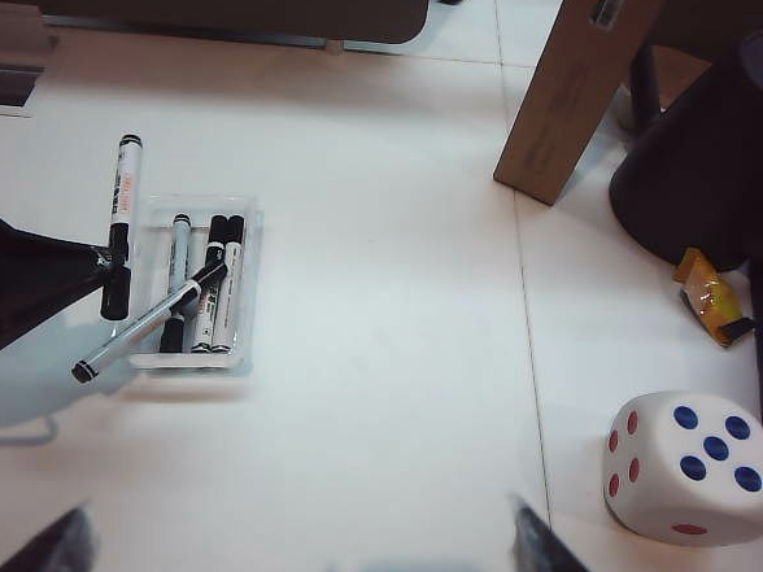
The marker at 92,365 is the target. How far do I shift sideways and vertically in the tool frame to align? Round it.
18 cm to the left; 18 cm down
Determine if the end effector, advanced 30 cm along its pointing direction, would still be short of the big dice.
nope
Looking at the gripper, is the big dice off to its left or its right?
right
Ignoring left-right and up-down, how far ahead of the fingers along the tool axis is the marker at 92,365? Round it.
26 cm
